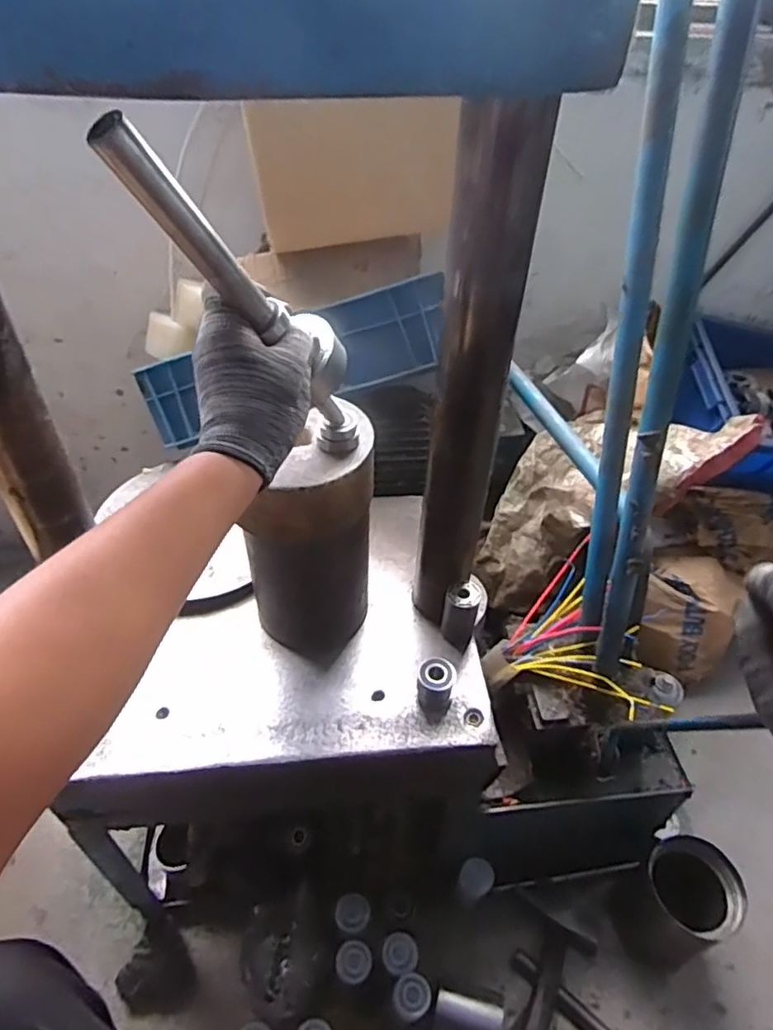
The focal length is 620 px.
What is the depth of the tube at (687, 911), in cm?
84.9
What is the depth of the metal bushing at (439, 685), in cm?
65.7
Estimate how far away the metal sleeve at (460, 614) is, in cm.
69.8
